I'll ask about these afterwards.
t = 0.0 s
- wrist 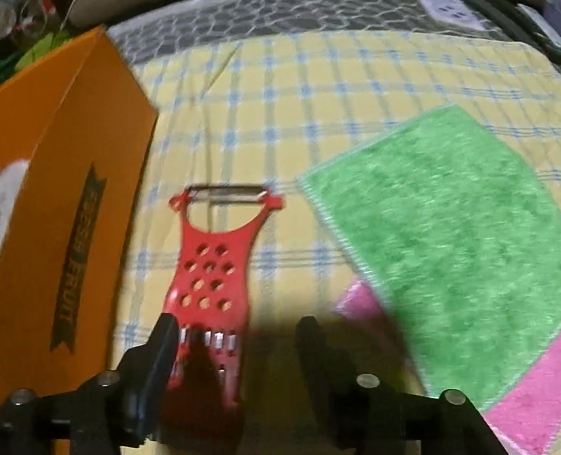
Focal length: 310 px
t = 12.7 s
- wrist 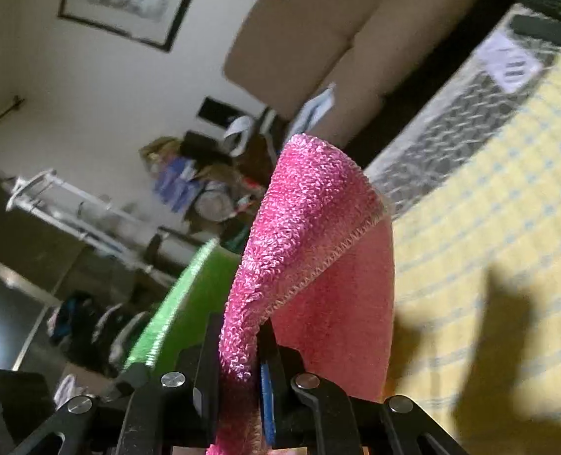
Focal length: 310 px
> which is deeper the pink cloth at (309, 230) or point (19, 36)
point (19, 36)
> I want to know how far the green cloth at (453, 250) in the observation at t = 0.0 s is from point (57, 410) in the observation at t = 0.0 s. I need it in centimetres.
17.8
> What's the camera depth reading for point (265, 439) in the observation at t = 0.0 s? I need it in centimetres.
12.2
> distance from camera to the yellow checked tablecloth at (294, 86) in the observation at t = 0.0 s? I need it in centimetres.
22.7
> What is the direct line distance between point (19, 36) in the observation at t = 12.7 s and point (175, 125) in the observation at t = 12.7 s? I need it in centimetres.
165.4
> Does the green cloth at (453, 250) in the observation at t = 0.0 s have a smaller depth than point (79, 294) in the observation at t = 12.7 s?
Yes.
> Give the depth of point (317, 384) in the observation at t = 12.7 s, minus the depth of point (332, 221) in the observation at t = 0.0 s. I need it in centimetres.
-8.5
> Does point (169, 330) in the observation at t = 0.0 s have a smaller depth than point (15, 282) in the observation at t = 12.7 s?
Yes.
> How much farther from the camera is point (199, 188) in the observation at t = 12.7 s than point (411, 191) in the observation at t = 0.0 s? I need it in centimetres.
168.5
